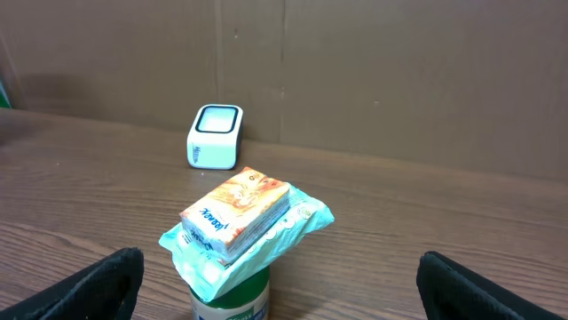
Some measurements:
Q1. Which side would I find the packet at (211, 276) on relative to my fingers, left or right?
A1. I'd say left.

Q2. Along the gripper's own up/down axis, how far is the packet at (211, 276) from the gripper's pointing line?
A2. The packet at (211, 276) is 3.2 inches down.

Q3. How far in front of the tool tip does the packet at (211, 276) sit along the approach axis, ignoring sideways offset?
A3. About 2.8 inches.

